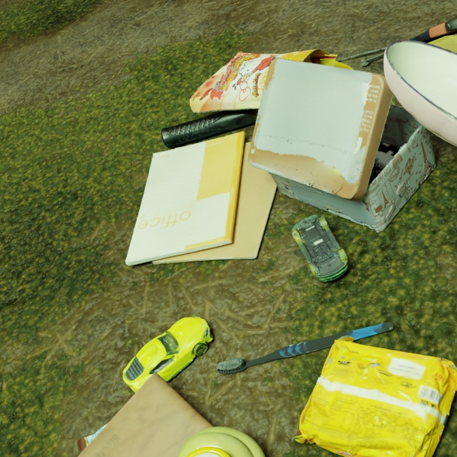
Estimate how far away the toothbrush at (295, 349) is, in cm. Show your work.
Opposite edges: (216, 370), (393, 327)
True size across the view ≈ 18.4 cm
Apparent size = √((393 − 216)² + (370 − 327)²) = 182 px
Focal length ≈ 620 px
Depth = focal length × true size / apparent size = 620 × 18.4 / 182 = 62.7 cm
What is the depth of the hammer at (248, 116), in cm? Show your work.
Opposite edges: (166, 146), (346, 64)
True size across the view ≈ 28.6 cm
Apparent size = √((346 − 166)² + (146 − 64)²) = 198 px
Depth = focal length × true size / apparent size = 620 × 28.6 / 198 = 89.6 cm
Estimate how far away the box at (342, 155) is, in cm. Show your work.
Opposite edges: (260, 102), (432, 171)
True size across the view ≈ 21.1 cm
Apparent size = √((432 − 260)² + (171 − 102)²) = 185 px
Depth = focal length × true size / apparent size = 620 × 21.1 / 185 = 70.7 cm
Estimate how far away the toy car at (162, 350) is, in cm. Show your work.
Opposite edges: (127, 385), (207, 322)
True size across the view ≈ 10.9 cm
Apparent size = √((207 − 127)² + (385 − 322)²) = 102 px
Depth = focal length × true size / apparent size = 620 × 10.9 / 102 = 66.3 cm
